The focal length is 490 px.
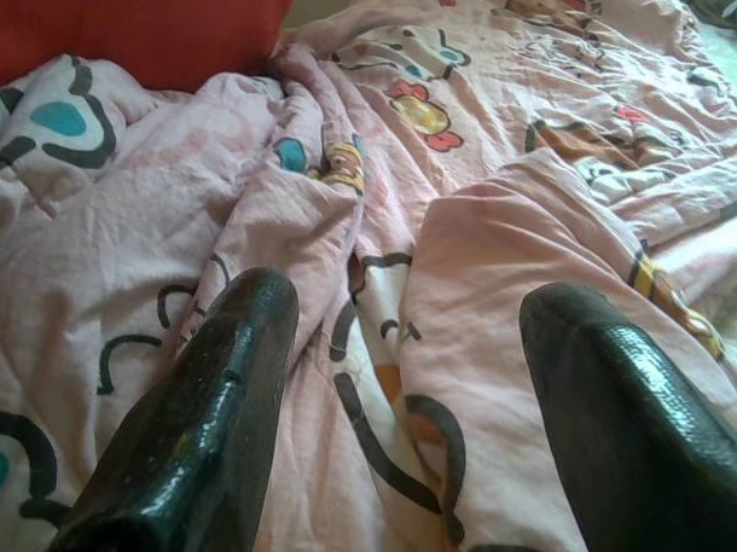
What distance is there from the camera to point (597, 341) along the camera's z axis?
7.2 cm

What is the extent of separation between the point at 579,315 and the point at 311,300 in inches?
9.52

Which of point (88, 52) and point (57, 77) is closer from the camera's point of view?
point (57, 77)

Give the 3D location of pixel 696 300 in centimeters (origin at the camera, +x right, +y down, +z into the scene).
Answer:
(25.2, 1.9, 37.0)

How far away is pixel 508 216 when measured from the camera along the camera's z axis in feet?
1.033

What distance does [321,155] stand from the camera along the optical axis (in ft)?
1.266

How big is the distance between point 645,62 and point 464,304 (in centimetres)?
75.6

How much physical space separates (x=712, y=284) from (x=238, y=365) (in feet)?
1.428

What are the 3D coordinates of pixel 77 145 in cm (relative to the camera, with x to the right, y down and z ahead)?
(-16.5, -7.4, 27.5)

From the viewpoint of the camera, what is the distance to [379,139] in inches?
18.45

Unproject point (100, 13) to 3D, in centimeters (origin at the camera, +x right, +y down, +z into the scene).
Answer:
(-18.6, -18.2, 33.6)

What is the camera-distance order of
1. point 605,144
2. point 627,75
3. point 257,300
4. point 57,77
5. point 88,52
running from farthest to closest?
1. point 627,75
2. point 605,144
3. point 88,52
4. point 57,77
5. point 257,300

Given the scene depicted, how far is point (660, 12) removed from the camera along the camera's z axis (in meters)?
0.888

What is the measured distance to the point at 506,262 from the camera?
0.993 feet

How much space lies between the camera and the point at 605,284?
0.280 meters

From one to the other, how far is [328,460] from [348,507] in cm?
2.5

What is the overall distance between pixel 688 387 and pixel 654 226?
16.11 inches

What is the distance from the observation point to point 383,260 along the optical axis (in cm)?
35.8

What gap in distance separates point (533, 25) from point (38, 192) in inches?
34.38

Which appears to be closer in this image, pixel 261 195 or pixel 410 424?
pixel 410 424

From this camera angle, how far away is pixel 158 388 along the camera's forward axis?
0.212 feet

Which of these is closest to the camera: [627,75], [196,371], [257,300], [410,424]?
[196,371]

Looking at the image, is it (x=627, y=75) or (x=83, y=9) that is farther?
(x=627, y=75)
